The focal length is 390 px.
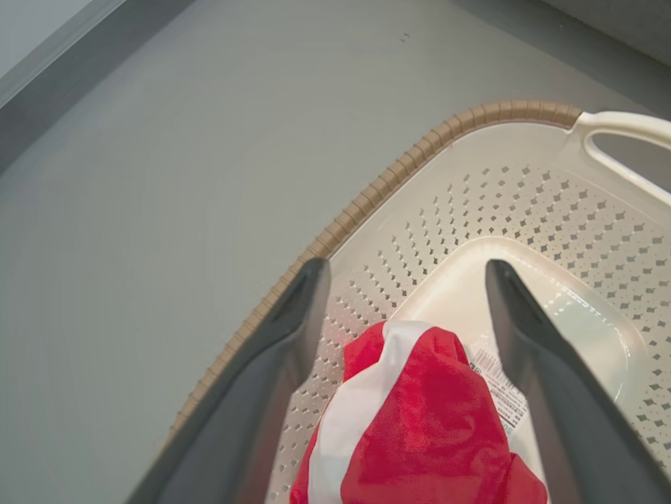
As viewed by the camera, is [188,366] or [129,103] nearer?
[188,366]

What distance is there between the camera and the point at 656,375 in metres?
0.246

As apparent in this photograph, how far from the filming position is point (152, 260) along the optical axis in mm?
413

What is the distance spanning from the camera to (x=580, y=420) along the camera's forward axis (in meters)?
0.058

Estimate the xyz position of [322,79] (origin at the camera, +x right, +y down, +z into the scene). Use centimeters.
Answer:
(-1.3, -19.0, 43.4)

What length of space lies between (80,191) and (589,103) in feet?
1.784

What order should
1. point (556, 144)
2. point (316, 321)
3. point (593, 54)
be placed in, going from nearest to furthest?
1. point (316, 321)
2. point (556, 144)
3. point (593, 54)

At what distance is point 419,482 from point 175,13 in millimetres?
581

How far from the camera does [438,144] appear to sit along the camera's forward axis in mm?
210

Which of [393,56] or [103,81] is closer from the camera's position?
[393,56]

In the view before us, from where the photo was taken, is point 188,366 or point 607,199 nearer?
point 607,199

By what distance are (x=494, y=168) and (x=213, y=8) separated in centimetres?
45.1

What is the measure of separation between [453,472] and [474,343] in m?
0.105

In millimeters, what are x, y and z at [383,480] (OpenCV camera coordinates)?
(28, 136, 229)

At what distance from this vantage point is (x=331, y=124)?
413 millimetres

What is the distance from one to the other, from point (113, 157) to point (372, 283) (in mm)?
368

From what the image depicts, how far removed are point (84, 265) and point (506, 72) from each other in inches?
18.75

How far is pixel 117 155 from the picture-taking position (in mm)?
467

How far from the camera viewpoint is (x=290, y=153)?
41.3 centimetres

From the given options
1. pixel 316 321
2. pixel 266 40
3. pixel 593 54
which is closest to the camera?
pixel 316 321

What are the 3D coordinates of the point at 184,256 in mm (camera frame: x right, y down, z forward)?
(-144, 4, 405)

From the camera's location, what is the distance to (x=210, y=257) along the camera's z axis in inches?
15.67

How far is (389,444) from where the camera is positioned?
23.8 centimetres
